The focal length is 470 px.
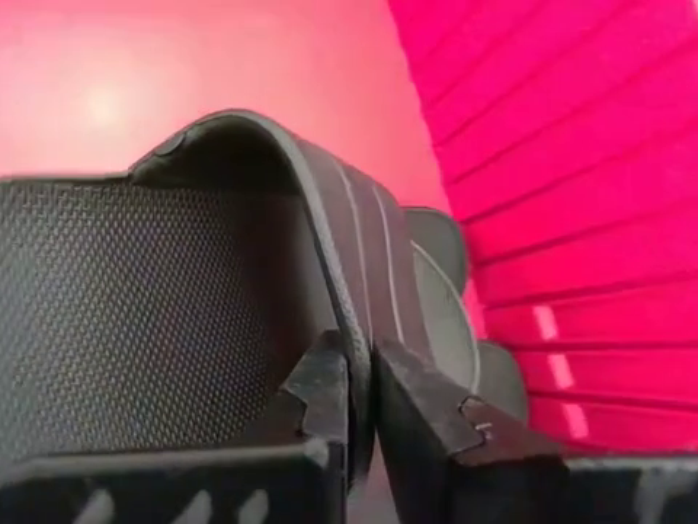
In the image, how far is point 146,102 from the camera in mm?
299

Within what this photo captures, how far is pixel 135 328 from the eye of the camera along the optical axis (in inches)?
5.37

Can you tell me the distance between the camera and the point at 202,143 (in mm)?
131

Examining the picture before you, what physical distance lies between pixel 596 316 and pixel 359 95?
223 millimetres

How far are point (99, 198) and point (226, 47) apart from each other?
23.5 cm

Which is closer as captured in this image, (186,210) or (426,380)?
(426,380)

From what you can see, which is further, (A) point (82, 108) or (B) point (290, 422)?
(A) point (82, 108)

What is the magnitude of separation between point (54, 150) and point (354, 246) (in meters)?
0.248

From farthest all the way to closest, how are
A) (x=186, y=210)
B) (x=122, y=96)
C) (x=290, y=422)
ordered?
(x=122, y=96), (x=186, y=210), (x=290, y=422)

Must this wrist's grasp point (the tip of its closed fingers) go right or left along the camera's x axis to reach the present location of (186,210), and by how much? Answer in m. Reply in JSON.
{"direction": "left", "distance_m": 0.055}

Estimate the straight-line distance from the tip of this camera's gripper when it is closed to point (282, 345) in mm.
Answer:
52

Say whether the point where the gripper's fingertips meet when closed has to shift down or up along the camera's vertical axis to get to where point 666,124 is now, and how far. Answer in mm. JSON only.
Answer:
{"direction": "up", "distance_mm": 83}

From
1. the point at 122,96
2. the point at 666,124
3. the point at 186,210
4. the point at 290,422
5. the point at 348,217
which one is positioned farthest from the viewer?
the point at 122,96

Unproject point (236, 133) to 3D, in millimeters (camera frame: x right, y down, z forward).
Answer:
(-31, -35, 126)

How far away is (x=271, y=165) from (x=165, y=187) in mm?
34

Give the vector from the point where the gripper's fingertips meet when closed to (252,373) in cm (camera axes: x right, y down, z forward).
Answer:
(-3.4, 1.5, 3.8)

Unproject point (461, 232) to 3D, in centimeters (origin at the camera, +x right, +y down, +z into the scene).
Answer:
(8.4, -2.2, 36.0)

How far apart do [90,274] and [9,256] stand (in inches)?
0.87

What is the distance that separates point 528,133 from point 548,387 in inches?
6.47

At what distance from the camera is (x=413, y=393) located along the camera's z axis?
7.5cm

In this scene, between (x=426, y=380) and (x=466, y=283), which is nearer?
(x=426, y=380)

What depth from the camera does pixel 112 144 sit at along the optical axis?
0.937 feet

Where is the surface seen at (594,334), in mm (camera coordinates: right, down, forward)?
(142, 42, 281)

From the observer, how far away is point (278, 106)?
0.334 meters

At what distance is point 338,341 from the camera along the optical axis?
98 mm

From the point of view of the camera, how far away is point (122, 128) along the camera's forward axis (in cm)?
29.0

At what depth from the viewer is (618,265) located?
25.9cm
